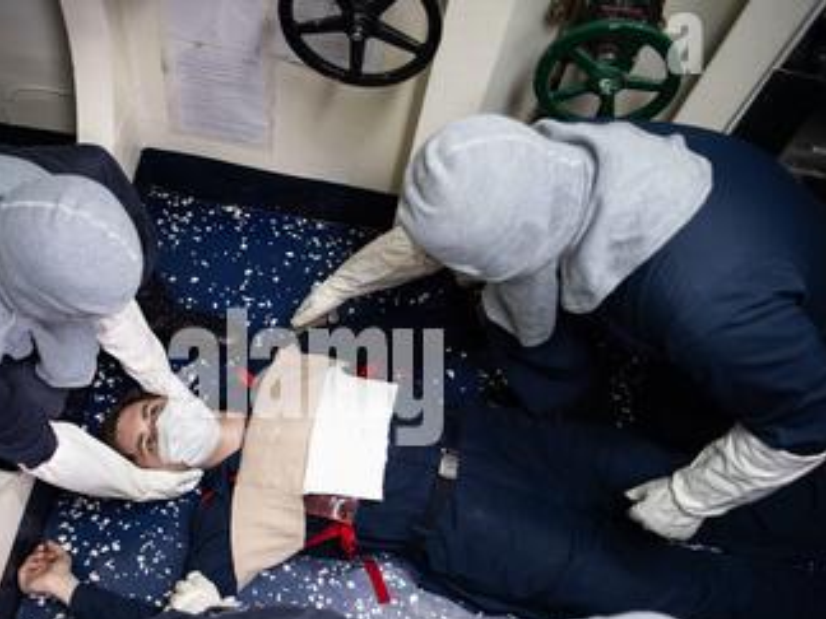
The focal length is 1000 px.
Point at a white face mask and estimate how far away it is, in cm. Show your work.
Position in the image: (187, 431)
Endpoints: (184, 401), (189, 464)
Apparent size = √((189 − 184)² + (464 − 401)²) = 63 px
Real size ≈ 11.8 cm
Distance = focal length × real size / apparent size = 1000 × 11.8 / 63 = 187.3 cm
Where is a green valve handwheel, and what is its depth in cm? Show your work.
Position in the image: (605, 70)
Endpoints: (534, 82), (674, 59)
Apparent size = √((674 − 534)² + (82 − 59)²) = 142 px
Real size ≈ 25.3 cm
Distance = focal length × real size / apparent size = 1000 × 25.3 / 142 = 178.2 cm
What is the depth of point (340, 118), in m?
2.169
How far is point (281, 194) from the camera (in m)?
2.395
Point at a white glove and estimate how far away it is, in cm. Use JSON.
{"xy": [717, 485], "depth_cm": 167.0}
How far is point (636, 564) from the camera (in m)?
1.792
